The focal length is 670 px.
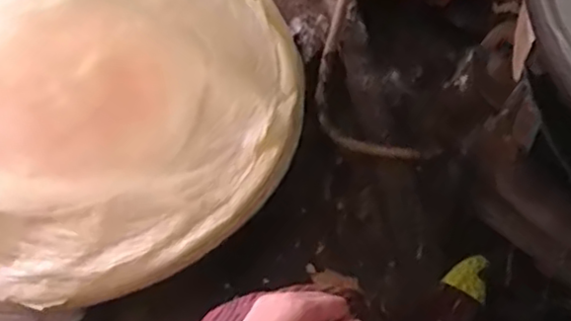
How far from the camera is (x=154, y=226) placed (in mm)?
1018

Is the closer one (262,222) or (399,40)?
(262,222)

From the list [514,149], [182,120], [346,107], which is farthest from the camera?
[346,107]

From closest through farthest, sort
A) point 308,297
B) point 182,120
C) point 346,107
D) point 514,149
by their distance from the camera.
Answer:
point 308,297
point 514,149
point 182,120
point 346,107

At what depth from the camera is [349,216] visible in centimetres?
139.8

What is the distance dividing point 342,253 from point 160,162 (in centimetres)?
44.9

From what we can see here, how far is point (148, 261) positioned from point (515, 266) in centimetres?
65.2

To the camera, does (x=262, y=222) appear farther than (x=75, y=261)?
Yes

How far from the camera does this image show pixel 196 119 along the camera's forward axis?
1117 millimetres

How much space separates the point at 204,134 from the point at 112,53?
0.783 feet

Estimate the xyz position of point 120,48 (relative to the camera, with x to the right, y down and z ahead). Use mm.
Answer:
(-275, -188, 1212)

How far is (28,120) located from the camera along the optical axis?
3.837 feet

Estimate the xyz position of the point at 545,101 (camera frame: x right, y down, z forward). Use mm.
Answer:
(307, -70, 760)

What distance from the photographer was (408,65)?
5.197 ft

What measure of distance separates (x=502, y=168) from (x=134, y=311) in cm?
70.6

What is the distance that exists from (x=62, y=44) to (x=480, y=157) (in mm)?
733

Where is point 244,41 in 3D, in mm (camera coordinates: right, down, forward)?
(-64, -201, 1179)

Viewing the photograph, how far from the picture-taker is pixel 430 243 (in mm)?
1250

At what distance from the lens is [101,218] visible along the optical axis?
1009mm

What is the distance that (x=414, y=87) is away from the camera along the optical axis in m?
1.56

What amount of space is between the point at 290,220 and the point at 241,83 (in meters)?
0.33

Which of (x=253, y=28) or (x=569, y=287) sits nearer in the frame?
(x=569, y=287)

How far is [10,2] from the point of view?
130.1 cm
